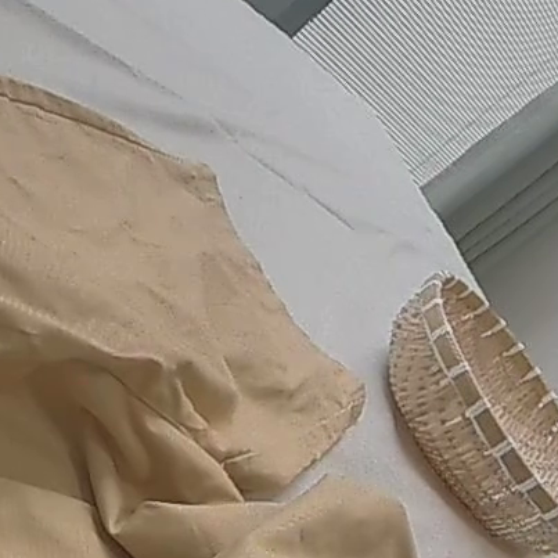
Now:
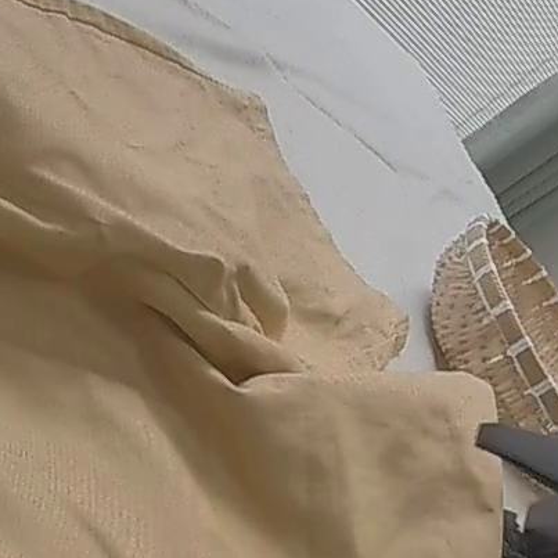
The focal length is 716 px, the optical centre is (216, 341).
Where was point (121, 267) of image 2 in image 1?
[55, 370]
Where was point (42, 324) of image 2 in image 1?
out of view
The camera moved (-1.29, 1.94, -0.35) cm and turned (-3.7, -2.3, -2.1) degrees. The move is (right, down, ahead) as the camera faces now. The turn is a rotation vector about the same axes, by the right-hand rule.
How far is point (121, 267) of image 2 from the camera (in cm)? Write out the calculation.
In image 1: (55, 370)
Lens distortion: small
Corrected for the turn = (55, 370) rotated by (3.7, 2.3, 2.1) degrees = (85, 318)
Parallax in y = 318 − 267 = 51 px
Pixels from centre = 318 − 341 = -23 px
Depth = (focal length × move down − pixels from centre × move ahead) / parallax = (716 × 1.94 − (-23) × (-0.35)) / 51 = (1389.04 − 8.05) / 51 = 1380.99 / 51 = 27.1 cm
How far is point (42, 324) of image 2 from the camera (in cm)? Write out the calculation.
In image 1: out of view, so can't triangulate
Depth by eye ≈ 25.9 cm
